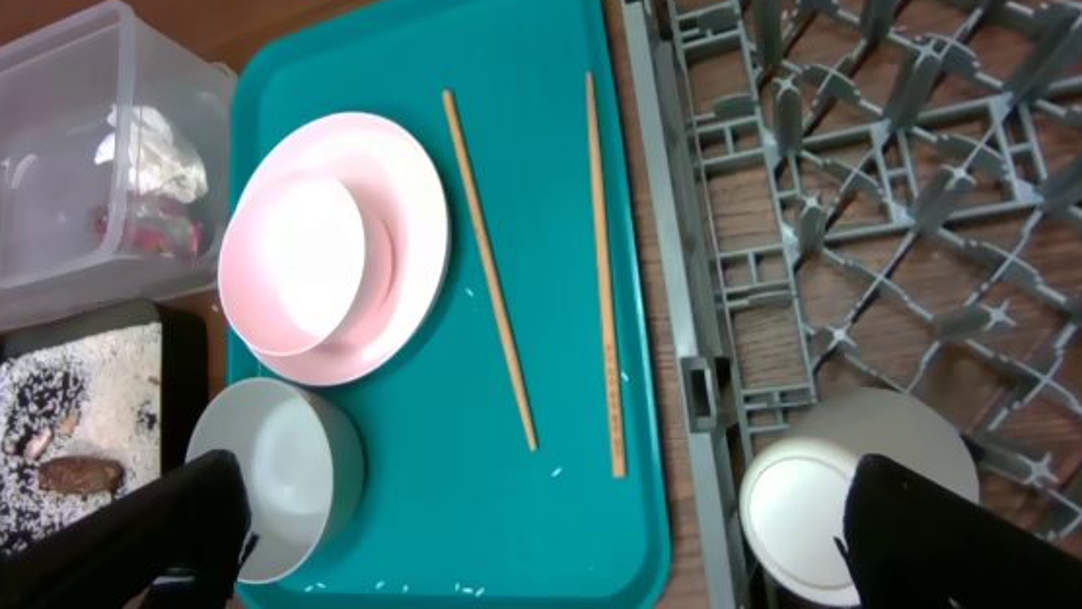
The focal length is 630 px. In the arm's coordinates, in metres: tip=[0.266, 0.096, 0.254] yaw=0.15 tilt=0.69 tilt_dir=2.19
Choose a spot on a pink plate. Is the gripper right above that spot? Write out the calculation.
Pink plate: at (351, 144)
Going straight down, the gripper lands at: (691, 414)
Error right in the image ≈ -0.238 m
Error up in the image ≈ 0.168 m
Image right, in the arm's axes = (cos(yaw), sin(yaw)) = (cos(0.15), sin(0.15)) = (0.989, 0.149)
Image up, in the arm's axes = (-sin(yaw), cos(yaw)) = (-0.149, 0.989)
Move = error right × image right + error up × image up = -0.238 × (0.989, 0.149) + 0.168 × (-0.149, 0.989) = (-0.260, 0.131) m
Target = tip + move = (0.266, 0.096) + (-0.260, 0.131) = (0.006, 0.227) m
Length of the move = √((-0.260)² + 0.131²) = 0.291 m
Lined up (within 0.02 m)? 0.291 ≥ 0.02, so no
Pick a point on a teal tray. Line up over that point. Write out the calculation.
Teal tray: at (491, 518)
Going straight down, the gripper lands at: (691, 414)
Error right in the image ≈ -0.131 m
Error up in the image ≈ -0.070 m
Image right, in the arm's axes = (cos(yaw), sin(yaw)) = (cos(0.15), sin(0.15)) = (0.989, 0.149)
Image up, in the arm's axes = (-sin(yaw), cos(yaw)) = (-0.149, 0.989)
Move = error right × image right + error up × image up = -0.131 × (0.989, 0.149) + (-0.070) × (-0.149, 0.989) = (-0.119, -0.089) m
Target = tip + move = (0.266, 0.096) + (-0.119, -0.089) = (0.147, 0.007) m
Length of the move = √((-0.119)² + (-0.089)²) = 0.149 m
Lined up to begin with (within 0.02 m)? 0.149 ≥ 0.02, so no
